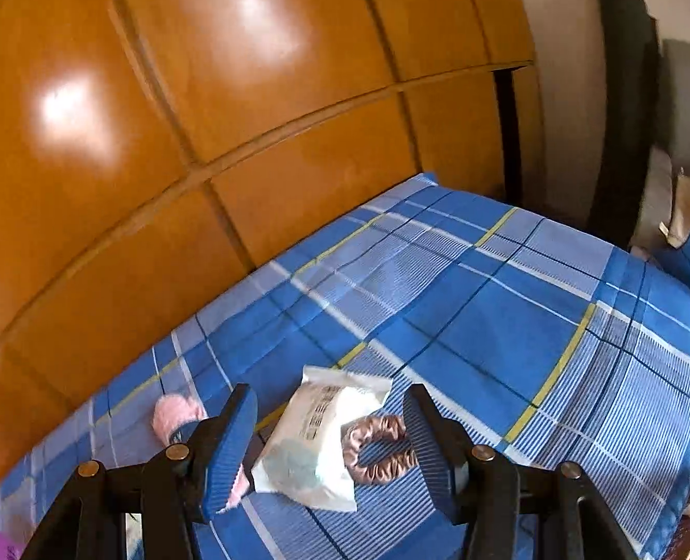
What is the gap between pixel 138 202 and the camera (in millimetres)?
336

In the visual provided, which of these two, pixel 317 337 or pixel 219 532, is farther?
pixel 317 337

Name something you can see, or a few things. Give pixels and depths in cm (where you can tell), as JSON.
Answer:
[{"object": "pink-brown satin scrunchie", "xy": [378, 448], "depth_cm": 21.1}, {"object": "dark upright board", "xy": [627, 114]}, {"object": "blue checked bedsheet", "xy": [518, 306], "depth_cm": 27.5}, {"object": "white plastic packet", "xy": [311, 445], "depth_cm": 18.5}]

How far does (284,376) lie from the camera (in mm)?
290

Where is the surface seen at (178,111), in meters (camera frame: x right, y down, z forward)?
(-0.206, -0.220, 0.324)

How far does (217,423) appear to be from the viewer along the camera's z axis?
3.32 inches

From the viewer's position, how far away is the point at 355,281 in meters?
0.369

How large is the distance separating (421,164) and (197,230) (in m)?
0.444

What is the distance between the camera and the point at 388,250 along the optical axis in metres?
0.399

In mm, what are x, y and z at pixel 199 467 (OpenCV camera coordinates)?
(-37, 47, 65)

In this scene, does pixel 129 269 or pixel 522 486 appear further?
pixel 129 269

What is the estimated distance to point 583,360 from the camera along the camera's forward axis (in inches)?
8.18

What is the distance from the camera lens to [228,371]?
313 mm

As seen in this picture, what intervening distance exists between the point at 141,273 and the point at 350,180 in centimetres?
35.8

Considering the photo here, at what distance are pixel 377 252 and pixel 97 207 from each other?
0.366 meters

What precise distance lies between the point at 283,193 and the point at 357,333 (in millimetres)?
258

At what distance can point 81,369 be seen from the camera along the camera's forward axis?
13.32 inches

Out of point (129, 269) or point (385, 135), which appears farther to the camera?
point (385, 135)
